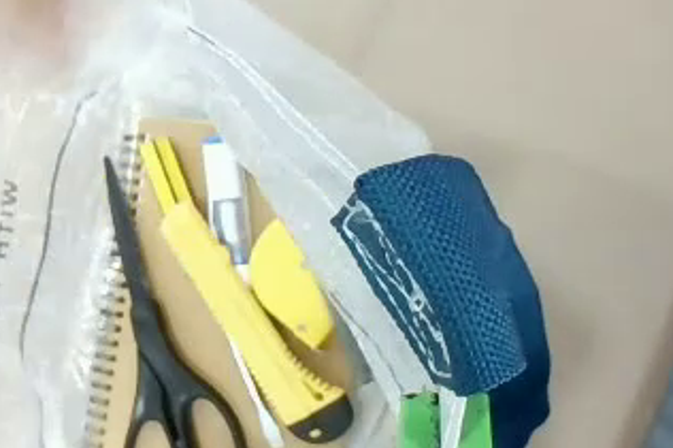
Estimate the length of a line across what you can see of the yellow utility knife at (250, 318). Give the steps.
Real size ≈ 15.5 cm
Endpoints: (142, 161), (333, 439)
Apparent size = √((333 - 142)² + (439 - 161)²) = 337 px
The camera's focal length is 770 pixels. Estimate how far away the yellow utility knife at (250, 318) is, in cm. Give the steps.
Distance from the camera = focal length × real size / apparent size = 770 × 15.5 / 337 = 35.4 cm
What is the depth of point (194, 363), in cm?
35.9
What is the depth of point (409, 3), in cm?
37.7
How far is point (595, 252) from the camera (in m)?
0.361
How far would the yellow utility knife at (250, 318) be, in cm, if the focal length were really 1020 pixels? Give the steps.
Distance from the camera = focal length × real size / apparent size = 1020 × 15.5 / 337 = 46.9 cm
